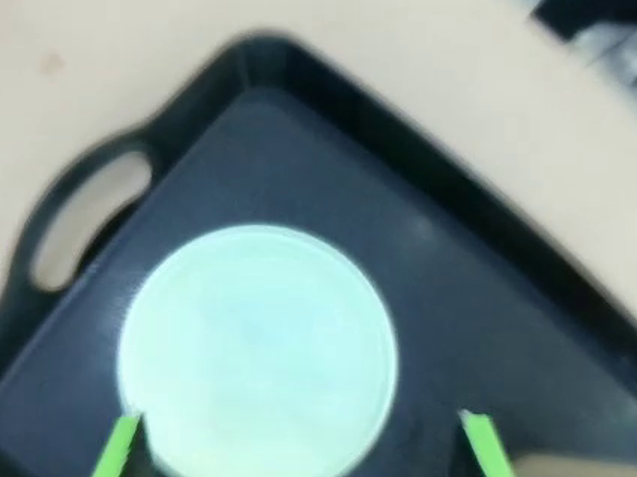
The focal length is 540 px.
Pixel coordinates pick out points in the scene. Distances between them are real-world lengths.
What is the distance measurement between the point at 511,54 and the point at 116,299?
0.971ft

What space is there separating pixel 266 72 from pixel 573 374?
0.832 ft

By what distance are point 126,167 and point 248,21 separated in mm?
117

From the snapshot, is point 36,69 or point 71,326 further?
point 36,69

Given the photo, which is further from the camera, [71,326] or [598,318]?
[598,318]

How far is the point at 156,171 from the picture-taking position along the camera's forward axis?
275mm

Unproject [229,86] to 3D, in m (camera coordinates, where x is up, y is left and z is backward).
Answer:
(0.084, 0.048, -0.287)

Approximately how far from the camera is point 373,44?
32.5 cm

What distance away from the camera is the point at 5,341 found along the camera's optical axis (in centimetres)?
23.4

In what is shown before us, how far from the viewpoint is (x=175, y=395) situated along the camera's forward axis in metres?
0.21

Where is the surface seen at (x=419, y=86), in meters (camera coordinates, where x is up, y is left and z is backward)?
(0.094, -0.063, -0.324)

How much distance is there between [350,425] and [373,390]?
0.68 inches

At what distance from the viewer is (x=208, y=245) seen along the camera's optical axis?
0.22m

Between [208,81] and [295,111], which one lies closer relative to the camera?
[208,81]

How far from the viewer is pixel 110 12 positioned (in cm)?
29.8

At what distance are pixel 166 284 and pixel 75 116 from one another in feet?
0.44

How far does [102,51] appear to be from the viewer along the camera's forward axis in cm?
29.1

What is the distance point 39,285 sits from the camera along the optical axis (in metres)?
0.24

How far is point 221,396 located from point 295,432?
0.03m

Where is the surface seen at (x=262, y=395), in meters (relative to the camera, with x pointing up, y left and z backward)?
(-0.063, 0.023, -0.213)

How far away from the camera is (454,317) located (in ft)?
0.96
